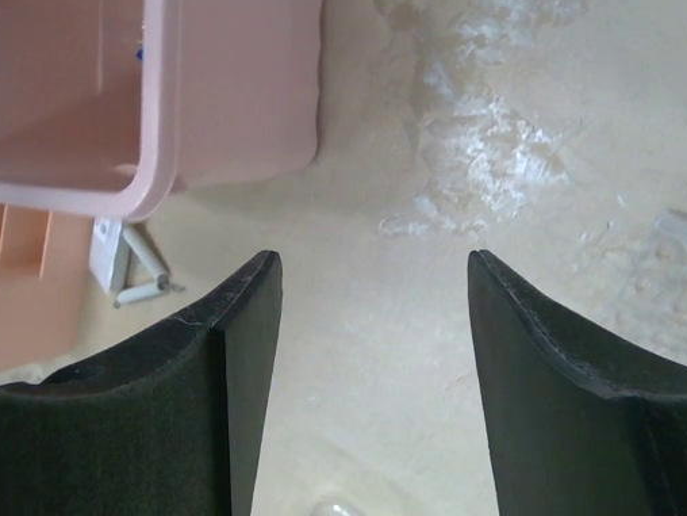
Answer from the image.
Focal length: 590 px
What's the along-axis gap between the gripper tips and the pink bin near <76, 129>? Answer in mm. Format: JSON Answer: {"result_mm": 227}
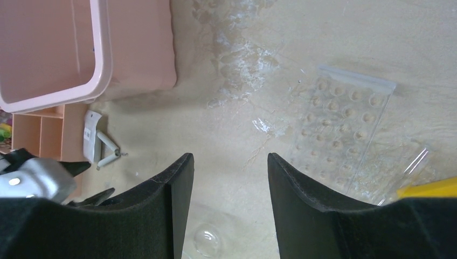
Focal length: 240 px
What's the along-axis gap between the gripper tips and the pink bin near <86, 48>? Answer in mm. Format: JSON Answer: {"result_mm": 292}
